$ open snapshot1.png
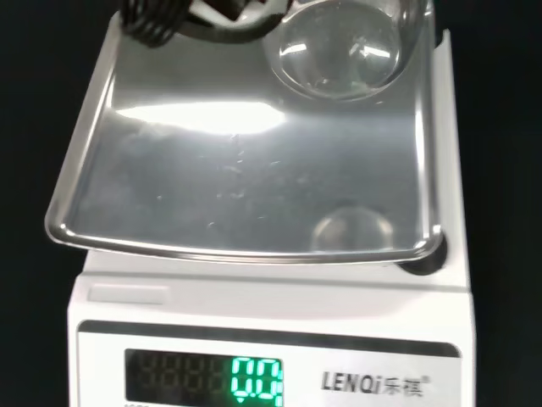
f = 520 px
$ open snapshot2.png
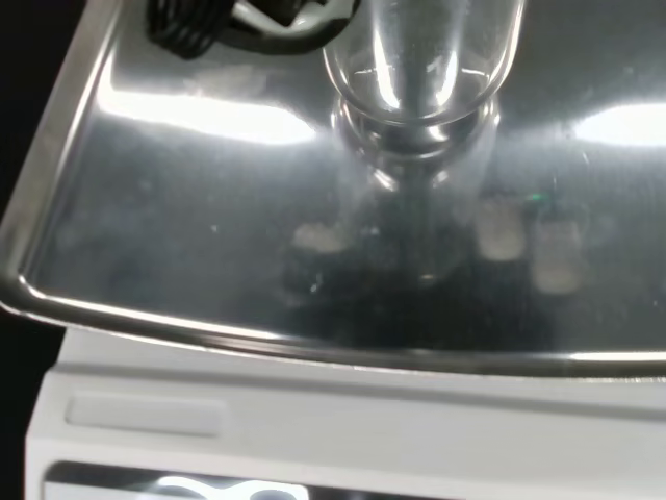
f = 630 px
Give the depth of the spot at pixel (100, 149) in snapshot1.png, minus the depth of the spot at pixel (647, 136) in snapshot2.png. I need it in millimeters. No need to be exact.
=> 113 millimeters
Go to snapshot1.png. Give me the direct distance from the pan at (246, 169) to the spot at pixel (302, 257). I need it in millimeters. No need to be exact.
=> 57 millimeters
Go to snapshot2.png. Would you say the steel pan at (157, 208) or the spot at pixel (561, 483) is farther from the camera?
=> The steel pan at (157, 208)
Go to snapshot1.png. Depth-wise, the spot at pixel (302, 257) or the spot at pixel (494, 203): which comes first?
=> The spot at pixel (302, 257)
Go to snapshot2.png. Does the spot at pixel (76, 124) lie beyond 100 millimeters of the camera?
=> Yes
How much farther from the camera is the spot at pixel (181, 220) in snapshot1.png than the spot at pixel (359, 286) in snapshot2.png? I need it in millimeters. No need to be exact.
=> 94 millimeters
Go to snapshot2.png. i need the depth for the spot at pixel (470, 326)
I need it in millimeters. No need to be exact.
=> 149 millimeters
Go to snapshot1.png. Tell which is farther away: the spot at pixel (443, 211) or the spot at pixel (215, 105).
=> The spot at pixel (215, 105)
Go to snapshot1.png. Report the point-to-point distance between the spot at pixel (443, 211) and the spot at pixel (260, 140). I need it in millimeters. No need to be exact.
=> 95 millimeters
